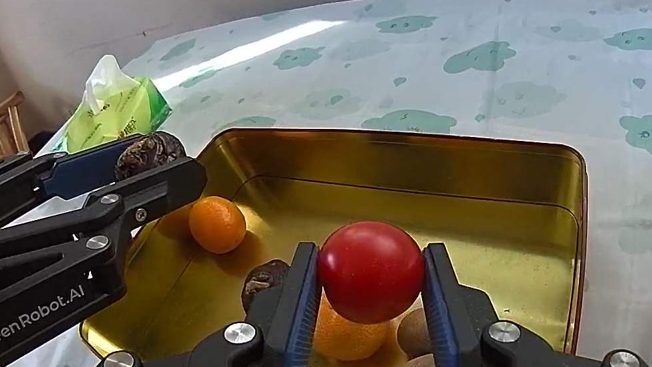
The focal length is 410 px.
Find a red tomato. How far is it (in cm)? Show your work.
Pixel: (371, 267)
Edge pixels: (323, 288), (421, 253)
Size in the image = sqrt((421 - 323)**2 + (288 - 253)**2) = 104 px
True size ~ 2.9 cm
Depth = focal length * true size / size in the image = 410 * 2.9 / 104 = 11.4 cm
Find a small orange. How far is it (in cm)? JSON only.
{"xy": [215, 222], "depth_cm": 24.1}
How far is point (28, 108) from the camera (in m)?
1.95
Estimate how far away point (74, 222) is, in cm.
10.2
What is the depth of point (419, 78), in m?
0.35
